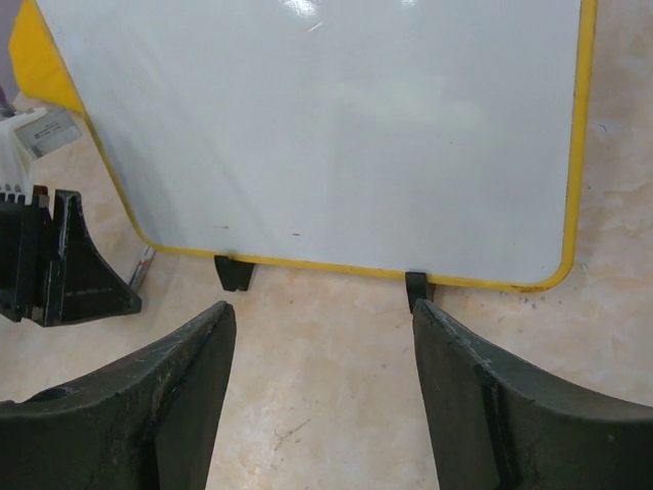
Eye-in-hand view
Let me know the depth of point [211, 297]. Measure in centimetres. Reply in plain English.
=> Point [211, 297] lies at roughly 37.9 centimetres from the camera.
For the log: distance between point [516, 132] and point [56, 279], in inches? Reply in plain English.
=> Point [56, 279] lies at a distance from point [516, 132] of about 12.5 inches.
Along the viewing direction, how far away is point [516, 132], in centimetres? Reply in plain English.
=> Relative to the camera, point [516, 132] sits at a depth of 21.0 centimetres.
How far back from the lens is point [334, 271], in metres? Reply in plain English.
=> The depth of point [334, 271] is 0.314 metres.
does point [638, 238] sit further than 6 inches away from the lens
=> Yes
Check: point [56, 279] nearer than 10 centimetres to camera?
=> No
